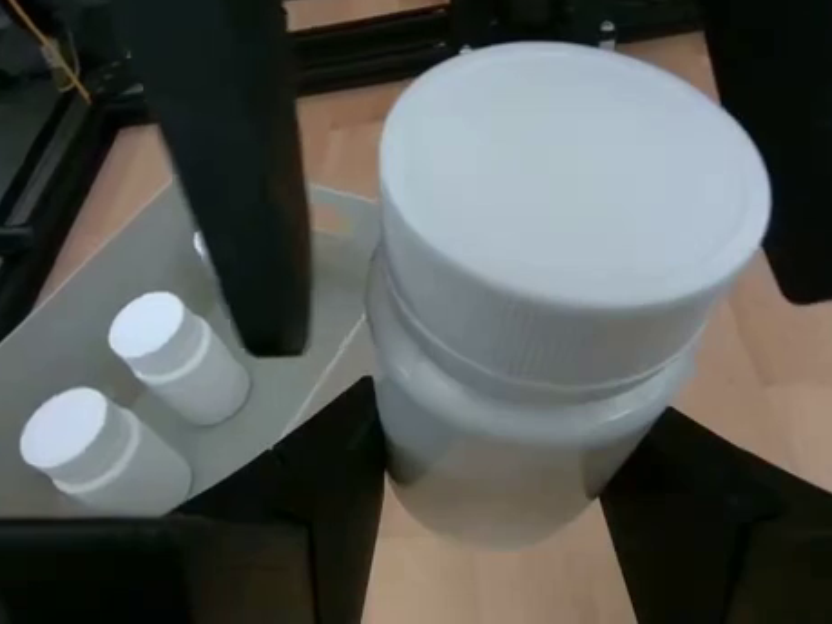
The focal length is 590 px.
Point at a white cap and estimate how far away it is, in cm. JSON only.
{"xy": [575, 196], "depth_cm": 4.8}
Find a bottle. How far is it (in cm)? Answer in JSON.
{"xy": [104, 459], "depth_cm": 23.6}
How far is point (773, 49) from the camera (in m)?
0.071
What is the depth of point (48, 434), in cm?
23.3
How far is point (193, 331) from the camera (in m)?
0.266
